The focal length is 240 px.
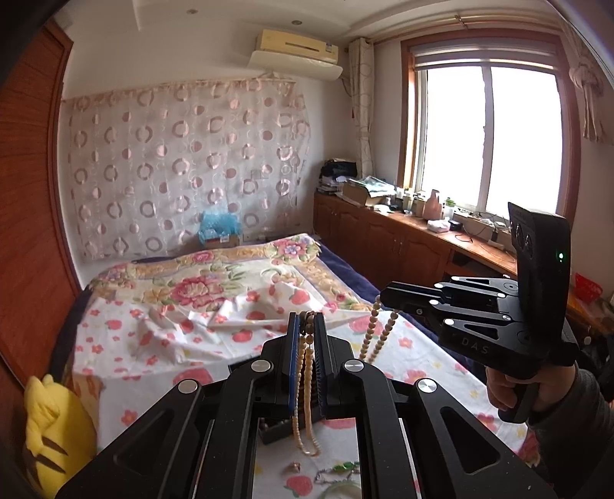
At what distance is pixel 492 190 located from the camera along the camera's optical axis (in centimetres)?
126.2

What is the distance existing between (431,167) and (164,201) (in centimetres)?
231.0

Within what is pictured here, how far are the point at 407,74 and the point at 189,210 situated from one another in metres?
2.272

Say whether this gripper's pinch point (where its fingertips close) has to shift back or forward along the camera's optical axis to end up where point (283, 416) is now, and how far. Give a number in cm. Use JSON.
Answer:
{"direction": "back", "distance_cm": 6.5}

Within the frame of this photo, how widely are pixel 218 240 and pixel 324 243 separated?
3.397 ft

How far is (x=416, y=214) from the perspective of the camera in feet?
5.587

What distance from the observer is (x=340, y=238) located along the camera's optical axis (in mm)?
2133

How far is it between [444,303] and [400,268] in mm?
1499

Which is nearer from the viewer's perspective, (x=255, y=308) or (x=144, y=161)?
(x=255, y=308)

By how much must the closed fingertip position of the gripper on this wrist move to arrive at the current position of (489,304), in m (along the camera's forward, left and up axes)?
(0.027, -0.160, -0.003)

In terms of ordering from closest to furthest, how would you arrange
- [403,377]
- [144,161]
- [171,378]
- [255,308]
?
1. [171,378]
2. [403,377]
3. [255,308]
4. [144,161]

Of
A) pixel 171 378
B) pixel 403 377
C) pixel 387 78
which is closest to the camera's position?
pixel 171 378

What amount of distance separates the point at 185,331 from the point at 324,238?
176.5 cm

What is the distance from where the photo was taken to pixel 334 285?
1179 mm

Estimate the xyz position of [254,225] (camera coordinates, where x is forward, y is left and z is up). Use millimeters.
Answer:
(2174, 493, 332)

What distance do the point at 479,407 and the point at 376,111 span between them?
2347 mm

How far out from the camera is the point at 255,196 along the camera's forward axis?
207.7 cm

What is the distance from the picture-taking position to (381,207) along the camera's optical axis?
1.759m

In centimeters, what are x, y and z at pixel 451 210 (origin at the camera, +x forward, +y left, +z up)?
(144.5, -104.9, 36.5)

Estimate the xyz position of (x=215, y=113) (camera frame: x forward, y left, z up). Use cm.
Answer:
(158.6, 76.2, 123.8)

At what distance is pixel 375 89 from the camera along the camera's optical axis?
1.779 metres

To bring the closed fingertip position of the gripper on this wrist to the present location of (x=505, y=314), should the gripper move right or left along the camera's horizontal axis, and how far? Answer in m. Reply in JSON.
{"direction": "right", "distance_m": 0.157}

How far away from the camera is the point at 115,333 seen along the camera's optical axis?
657mm

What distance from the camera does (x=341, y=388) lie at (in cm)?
7.3

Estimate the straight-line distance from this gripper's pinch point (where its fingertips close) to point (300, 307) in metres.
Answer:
0.755

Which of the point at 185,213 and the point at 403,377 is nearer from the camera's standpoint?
the point at 403,377

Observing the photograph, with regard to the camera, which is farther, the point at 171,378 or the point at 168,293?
the point at 168,293
